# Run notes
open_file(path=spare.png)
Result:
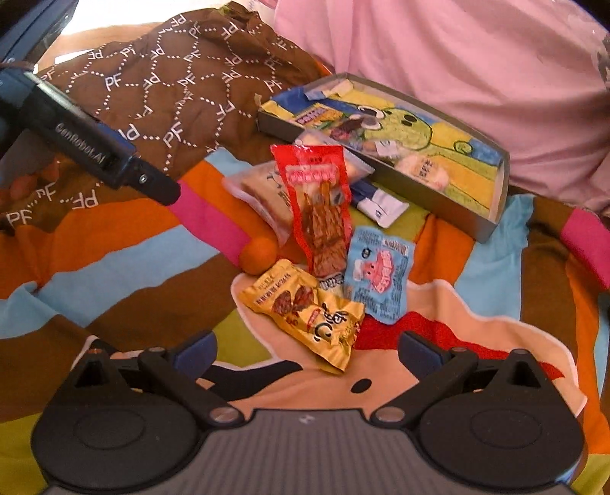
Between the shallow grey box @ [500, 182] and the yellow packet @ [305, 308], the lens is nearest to the yellow packet.
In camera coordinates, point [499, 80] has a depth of 327 mm.
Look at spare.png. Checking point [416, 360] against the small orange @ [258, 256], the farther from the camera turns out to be the small orange @ [258, 256].
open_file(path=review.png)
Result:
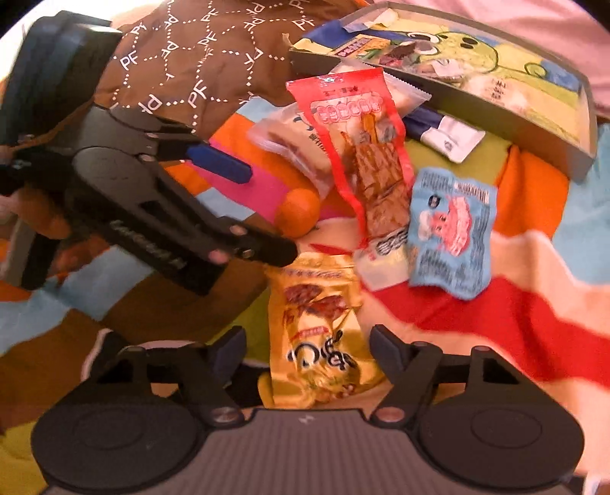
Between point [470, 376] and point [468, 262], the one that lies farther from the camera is point [468, 262].
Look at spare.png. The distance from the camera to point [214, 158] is 333 mm.
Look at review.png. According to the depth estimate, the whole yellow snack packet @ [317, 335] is 145 mm from the camera.
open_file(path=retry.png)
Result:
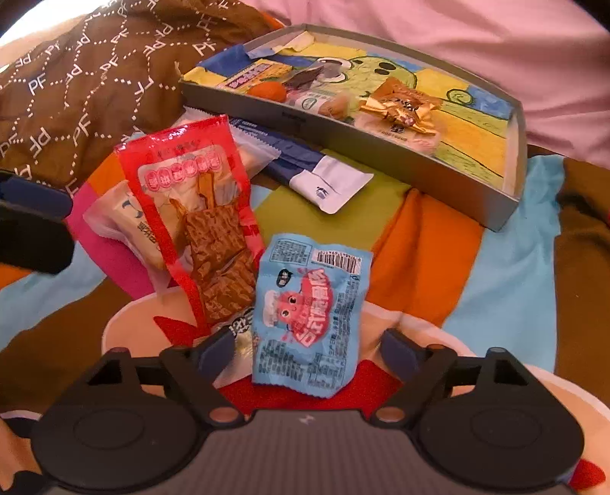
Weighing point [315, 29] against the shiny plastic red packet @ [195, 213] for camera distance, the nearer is the shiny plastic red packet @ [195, 213].
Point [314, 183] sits 180 mm from the camera.
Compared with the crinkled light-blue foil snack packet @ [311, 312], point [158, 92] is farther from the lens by 100 mm.
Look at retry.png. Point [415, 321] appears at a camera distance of 144 mm.
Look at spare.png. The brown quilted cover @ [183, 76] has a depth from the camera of 358 mm.
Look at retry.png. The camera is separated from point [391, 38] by 297 mm.
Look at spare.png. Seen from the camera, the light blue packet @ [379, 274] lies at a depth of 251 mm.
